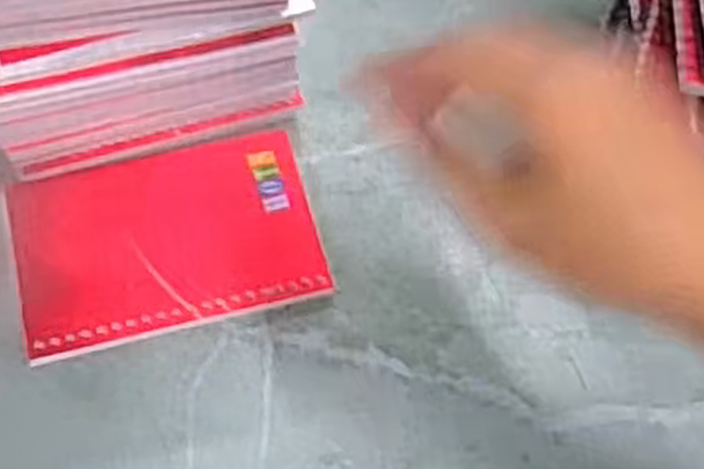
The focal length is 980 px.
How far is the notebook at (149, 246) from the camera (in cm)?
42.3
